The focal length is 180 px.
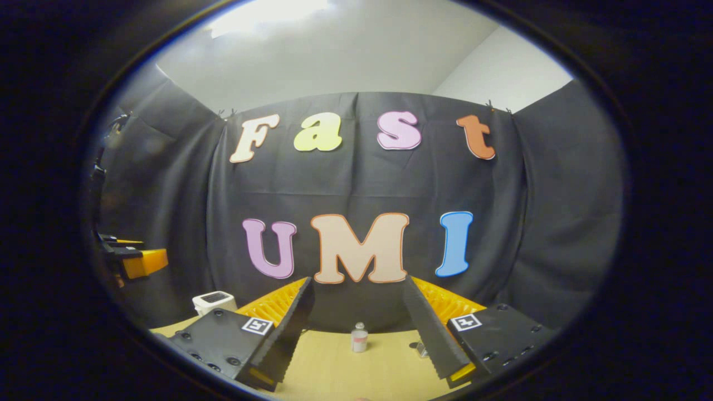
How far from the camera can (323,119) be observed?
2.406 feet

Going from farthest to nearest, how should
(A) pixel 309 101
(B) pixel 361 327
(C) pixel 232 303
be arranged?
(A) pixel 309 101 → (C) pixel 232 303 → (B) pixel 361 327

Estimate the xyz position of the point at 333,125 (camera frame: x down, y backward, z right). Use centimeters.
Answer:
(-40.5, -72.8, -10.8)

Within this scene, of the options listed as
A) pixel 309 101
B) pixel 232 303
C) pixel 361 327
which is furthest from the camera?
pixel 309 101

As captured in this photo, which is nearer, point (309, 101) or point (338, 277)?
point (338, 277)

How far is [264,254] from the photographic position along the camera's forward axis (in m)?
0.676

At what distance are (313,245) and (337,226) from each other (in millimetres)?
127

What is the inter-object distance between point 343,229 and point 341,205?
0.104 metres

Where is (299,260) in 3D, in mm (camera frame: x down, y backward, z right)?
(255, -667, -232)

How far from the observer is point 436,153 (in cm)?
69.7

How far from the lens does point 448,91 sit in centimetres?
159.5

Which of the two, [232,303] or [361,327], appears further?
[232,303]

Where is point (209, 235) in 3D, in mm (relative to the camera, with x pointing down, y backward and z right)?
(175, -663, -748)

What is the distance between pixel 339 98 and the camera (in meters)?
0.747

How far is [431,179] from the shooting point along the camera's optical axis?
0.688 m

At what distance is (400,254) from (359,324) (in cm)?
34.5

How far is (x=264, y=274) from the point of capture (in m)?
0.667

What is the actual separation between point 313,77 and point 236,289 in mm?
2331

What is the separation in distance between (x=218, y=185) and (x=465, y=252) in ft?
4.019

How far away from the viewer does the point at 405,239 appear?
66.3 centimetres

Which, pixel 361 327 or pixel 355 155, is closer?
pixel 361 327

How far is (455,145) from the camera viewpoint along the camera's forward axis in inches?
27.41

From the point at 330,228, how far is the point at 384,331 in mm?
604
